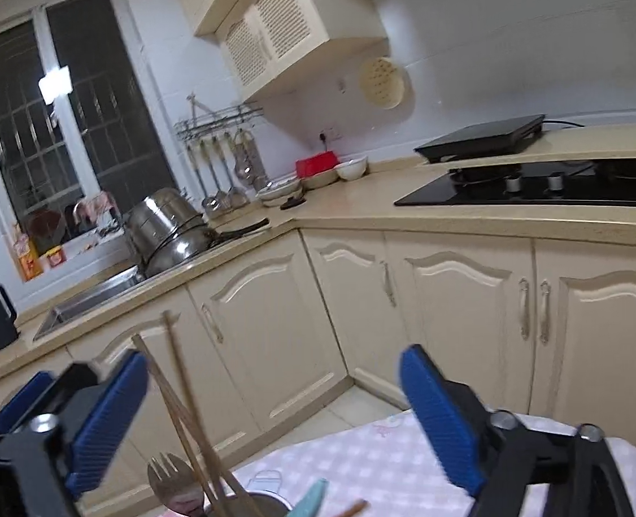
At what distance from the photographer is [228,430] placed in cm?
112.6

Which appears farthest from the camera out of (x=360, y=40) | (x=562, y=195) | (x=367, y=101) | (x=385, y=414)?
(x=367, y=101)

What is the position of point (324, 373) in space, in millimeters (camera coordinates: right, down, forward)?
(33, 456, 1343)

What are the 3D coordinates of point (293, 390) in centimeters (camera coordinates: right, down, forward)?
(-8.3, 50.6, 126.9)

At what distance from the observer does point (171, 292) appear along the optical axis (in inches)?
38.56

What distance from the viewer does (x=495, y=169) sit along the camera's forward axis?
2.389 feet

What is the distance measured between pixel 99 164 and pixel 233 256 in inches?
35.14

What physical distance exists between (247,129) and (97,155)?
759 mm

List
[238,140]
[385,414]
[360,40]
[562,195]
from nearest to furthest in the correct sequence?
[562,195], [360,40], [385,414], [238,140]

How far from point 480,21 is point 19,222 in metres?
2.002

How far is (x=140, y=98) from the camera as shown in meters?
1.408

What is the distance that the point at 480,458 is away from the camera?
0.068 meters

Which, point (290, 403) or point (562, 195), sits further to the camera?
point (290, 403)

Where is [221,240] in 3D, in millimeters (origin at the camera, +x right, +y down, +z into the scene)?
(-331, -60, 1164)

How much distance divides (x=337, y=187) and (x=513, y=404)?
113.1cm

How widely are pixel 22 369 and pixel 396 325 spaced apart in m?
1.136

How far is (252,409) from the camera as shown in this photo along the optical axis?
1174 mm

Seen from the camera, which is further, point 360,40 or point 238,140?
point 238,140

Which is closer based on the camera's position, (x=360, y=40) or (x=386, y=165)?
(x=360, y=40)

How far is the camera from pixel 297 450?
14.02 inches

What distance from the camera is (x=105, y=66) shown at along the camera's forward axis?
4.194 feet

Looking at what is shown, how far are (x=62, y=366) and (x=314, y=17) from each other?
1.384 m

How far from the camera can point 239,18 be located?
127.5 cm
